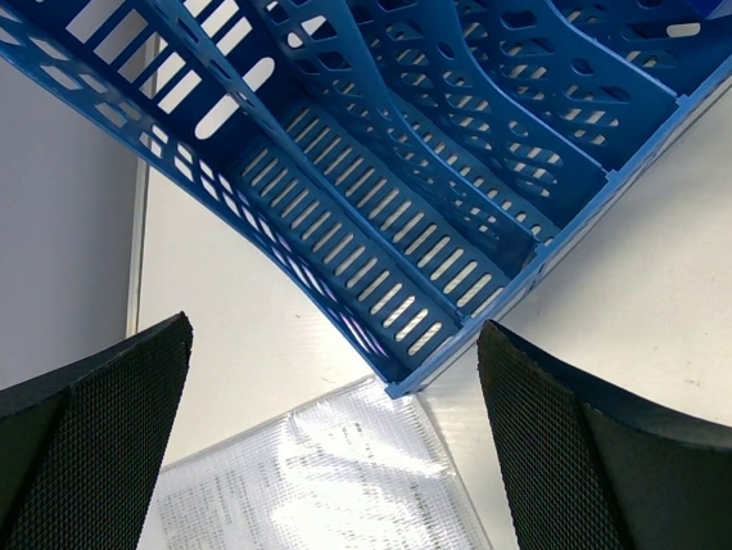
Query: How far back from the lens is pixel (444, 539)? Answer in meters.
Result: The depth of pixel (444, 539) is 0.348 meters.
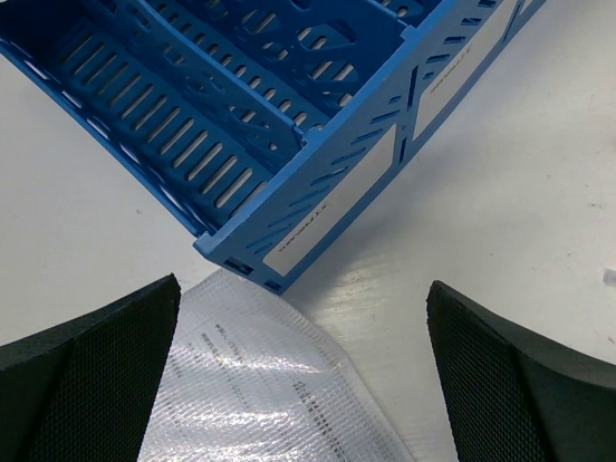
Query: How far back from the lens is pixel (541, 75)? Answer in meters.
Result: The depth of pixel (541, 75) is 0.275 meters.
